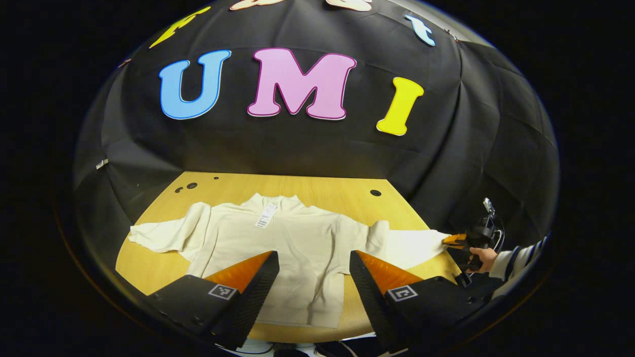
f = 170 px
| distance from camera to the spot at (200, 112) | 455 millimeters |
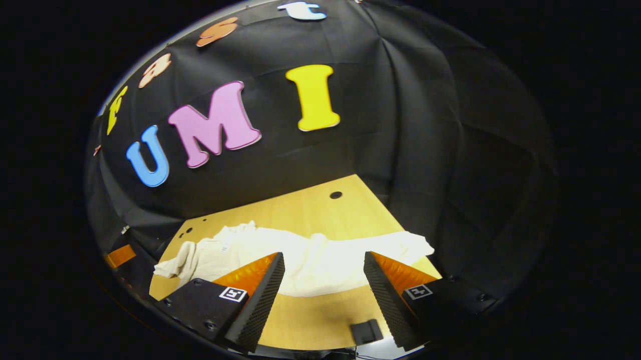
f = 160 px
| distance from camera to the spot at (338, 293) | 267 millimeters |
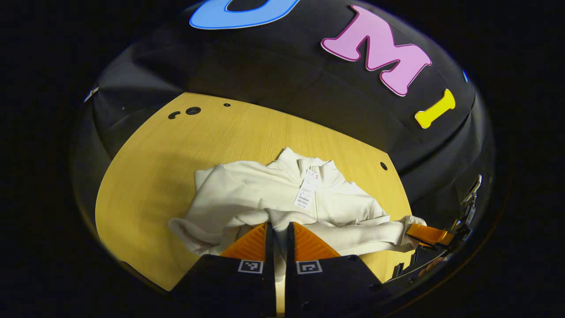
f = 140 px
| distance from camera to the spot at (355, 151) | 561 millimeters |
